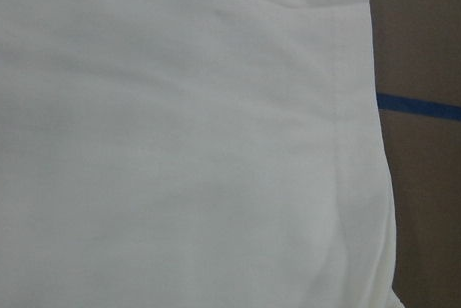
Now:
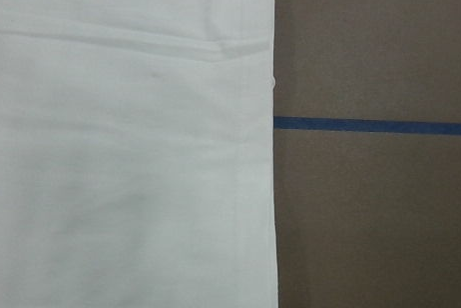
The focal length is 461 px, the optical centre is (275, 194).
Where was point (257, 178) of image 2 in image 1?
[365, 172]
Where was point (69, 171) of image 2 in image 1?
[107, 140]
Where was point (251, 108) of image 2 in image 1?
[349, 77]
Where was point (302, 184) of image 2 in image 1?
[415, 184]
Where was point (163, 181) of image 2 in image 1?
[245, 166]
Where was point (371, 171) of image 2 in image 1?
out of view
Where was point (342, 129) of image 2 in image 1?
[450, 117]
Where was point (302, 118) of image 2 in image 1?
[405, 97]
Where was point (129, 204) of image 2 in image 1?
[200, 197]
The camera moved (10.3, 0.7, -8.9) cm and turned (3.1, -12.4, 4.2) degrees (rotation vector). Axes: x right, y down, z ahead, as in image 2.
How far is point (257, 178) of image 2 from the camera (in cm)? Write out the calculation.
Same point in image 1: (365, 172)
Lens distortion: small
Corrected for the turn = (365, 172) rotated by (-3.1, 12.4, -4.2) degrees = (474, 186)
Shift in x = 474 - 257 = 217 px
Pixels from centre = 474 - 275 = 199 px
Depth = (focal length × move right - pixels from centre × move ahead) / shift = (461 × 10.3 - 199 × (-8.9)) / 217 = (4748.3 - (-1771.1)) / 217 = 6519.4 / 217 = 30.0 cm
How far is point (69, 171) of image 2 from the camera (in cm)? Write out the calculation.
Same point in image 1: (107, 140)
Lens distortion: small
Corrected for the turn = (107, 140) rotated by (-3.1, 12.4, -4.2) degrees = (211, 176)
Shift in x = 211 - 69 = 142 px
Pixels from centre = 211 - 275 = -64 px
Depth = (focal length × move right - pixels from centre × move ahead) / shift = (461 × 10.3 - (-64) × (-8.9)) / 142 = (4748.3 - 569.6) / 142 = 4178.7 / 142 = 29.4 cm
